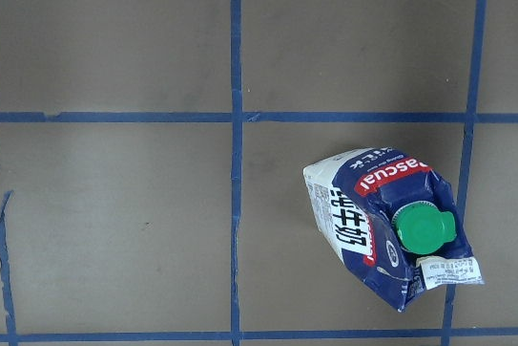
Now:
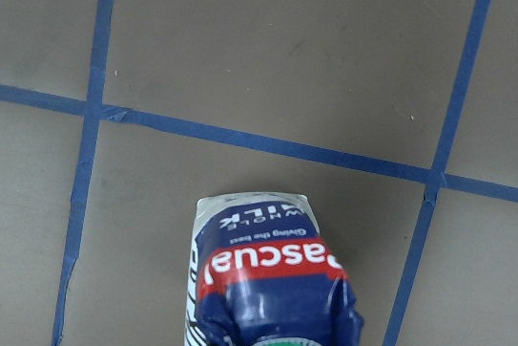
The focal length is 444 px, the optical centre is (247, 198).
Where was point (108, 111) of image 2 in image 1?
[247, 116]
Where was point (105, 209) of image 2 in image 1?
[254, 180]
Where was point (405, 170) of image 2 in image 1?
[448, 116]
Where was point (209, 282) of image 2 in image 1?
[367, 188]
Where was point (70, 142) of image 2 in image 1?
[225, 141]
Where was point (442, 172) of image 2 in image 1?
[474, 112]
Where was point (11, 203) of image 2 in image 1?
[194, 187]
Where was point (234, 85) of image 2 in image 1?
[325, 83]
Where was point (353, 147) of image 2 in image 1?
[410, 108]
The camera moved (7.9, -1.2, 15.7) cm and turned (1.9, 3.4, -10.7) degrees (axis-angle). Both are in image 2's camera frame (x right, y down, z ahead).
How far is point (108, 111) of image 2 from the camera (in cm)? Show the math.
In image 1: (247, 116)
Lens distortion: small
Without the rotation = (247, 116) rotated by (-1.9, -3.4, 10.7) degrees = (235, 130)
Disparity in x = 235 - 108 = 127 px
Pixels from centre = 235 - 247 = -12 px
Depth = (focal length * move right - pixels from centre * move ahead) / disparity = (444 * 7.9 - (-12) * 15.7) / 127 = (3507.6 - (-188.4)) / 127 = 3696 / 127 = 29.1 cm
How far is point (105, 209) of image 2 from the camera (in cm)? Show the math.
In image 1: (254, 180)
Lens distortion: small
Without the rotation = (254, 180) rotated by (-1.9, -3.4, 10.7) degrees = (230, 194)
Disparity in x = 230 - 105 = 125 px
Pixels from centre = 230 - 247 = -17 px
Depth = (focal length * move right - pixels from centre * move ahead) / disparity = (444 * 7.9 - (-17) * 15.7) / 125 = (3507.6 - (-266.9)) / 125 = 3774.5 / 125 = 30.2 cm
